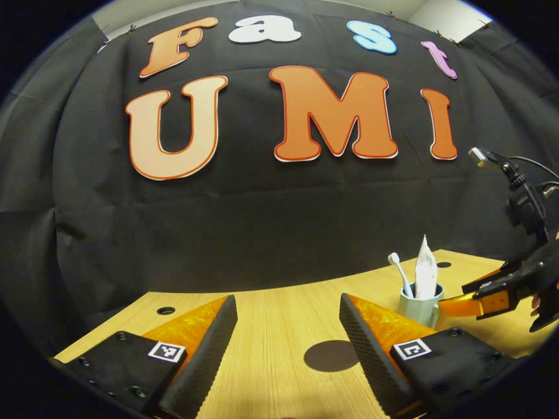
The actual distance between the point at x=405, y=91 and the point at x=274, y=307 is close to 89 cm.
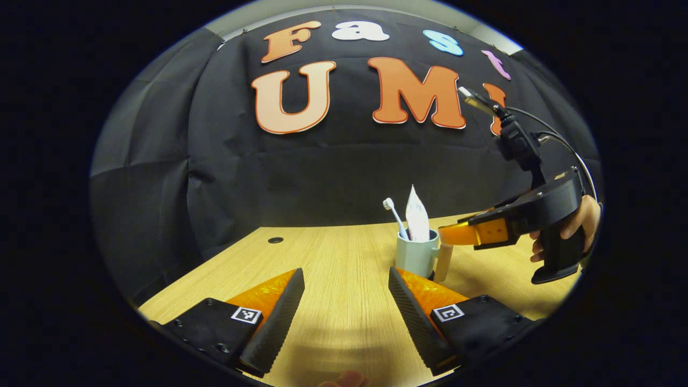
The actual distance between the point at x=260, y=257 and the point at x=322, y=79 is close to 67 cm.
